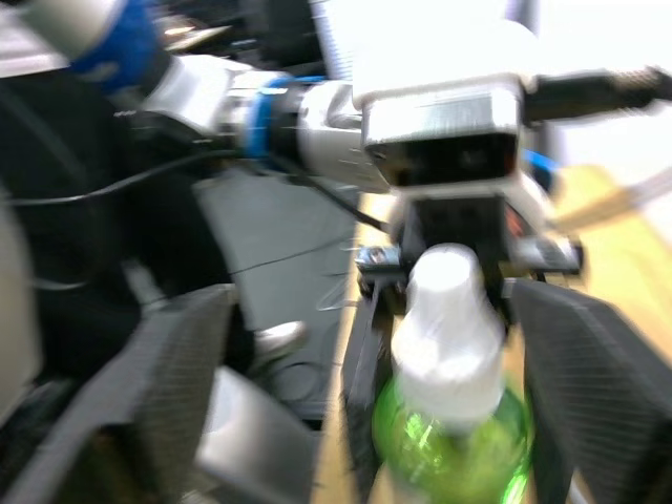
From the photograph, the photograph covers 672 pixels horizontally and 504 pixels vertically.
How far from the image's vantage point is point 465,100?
10.7 cm

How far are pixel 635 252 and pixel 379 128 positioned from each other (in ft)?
1.351

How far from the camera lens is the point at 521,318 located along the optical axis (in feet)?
0.318

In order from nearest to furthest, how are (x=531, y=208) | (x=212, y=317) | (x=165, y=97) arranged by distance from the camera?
(x=212, y=317), (x=531, y=208), (x=165, y=97)

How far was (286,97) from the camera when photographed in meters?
0.254

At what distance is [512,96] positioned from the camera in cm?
10.4

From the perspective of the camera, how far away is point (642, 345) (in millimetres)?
67

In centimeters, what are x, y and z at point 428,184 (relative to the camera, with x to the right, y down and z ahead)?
(2.9, -2.2, 13.0)

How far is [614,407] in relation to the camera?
0.065 meters

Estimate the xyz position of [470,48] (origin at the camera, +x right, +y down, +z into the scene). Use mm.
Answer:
(36, -55, 108)

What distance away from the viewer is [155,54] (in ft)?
0.803

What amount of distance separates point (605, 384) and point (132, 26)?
271 mm

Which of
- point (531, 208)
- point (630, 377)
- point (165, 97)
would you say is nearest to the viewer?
point (630, 377)

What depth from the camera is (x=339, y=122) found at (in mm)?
243

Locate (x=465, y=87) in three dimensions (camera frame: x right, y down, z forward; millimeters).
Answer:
(34, -44, 108)

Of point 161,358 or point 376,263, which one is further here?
point 376,263

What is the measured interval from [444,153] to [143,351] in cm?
8.9

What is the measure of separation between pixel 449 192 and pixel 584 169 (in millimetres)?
500

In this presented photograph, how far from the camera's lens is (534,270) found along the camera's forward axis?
149mm

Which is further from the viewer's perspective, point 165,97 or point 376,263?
point 165,97

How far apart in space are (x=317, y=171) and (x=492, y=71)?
0.557 feet

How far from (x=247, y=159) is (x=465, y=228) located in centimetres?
16.7

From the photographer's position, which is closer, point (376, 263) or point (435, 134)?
point (435, 134)
